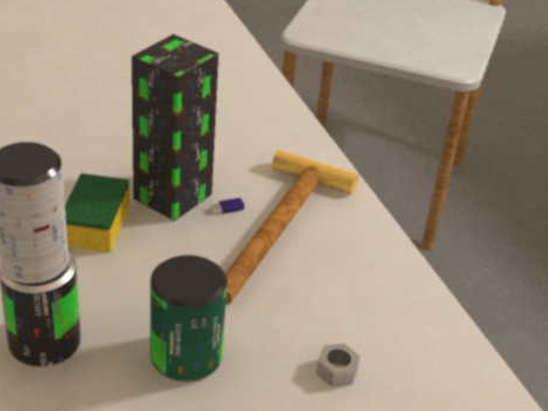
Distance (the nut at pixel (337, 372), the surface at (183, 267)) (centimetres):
19
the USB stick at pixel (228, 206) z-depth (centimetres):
117
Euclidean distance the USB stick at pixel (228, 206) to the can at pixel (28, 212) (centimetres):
37
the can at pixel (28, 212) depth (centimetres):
83
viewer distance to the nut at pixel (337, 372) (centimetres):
96
